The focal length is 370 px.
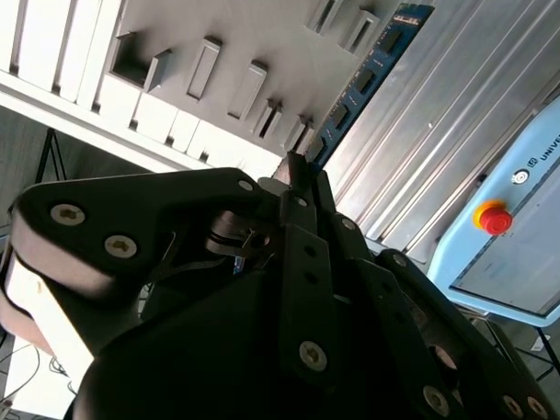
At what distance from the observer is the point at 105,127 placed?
0.379 m

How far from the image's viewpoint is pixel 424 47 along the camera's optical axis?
0.342 metres

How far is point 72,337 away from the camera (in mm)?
68

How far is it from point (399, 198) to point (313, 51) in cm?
19.5

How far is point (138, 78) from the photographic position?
1.052 ft

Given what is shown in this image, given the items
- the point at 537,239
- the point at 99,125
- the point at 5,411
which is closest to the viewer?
the point at 99,125

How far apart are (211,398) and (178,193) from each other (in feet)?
0.180

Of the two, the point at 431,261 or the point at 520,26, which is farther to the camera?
the point at 431,261

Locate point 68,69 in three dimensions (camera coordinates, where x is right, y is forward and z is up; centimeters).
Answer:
(-20.5, 34.7, 13.7)

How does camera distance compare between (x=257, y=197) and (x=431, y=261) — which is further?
(x=431, y=261)

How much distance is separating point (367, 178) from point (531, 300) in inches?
11.21

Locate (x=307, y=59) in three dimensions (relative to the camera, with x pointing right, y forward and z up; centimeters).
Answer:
(2.6, 34.0, 14.2)

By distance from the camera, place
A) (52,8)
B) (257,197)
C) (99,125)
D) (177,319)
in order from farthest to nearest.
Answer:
(99,125), (52,8), (257,197), (177,319)

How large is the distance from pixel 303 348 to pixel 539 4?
40.3 cm

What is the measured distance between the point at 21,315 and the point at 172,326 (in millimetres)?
45

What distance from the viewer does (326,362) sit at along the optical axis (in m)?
0.069

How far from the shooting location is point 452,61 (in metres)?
0.350

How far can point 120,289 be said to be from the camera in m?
0.071

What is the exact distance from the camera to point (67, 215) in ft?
0.245

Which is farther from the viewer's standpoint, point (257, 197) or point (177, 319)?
point (257, 197)

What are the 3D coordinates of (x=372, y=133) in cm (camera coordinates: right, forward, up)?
(9.8, 38.5, 8.1)

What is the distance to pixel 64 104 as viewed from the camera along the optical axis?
1.193 feet

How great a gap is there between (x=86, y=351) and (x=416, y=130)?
0.382 m
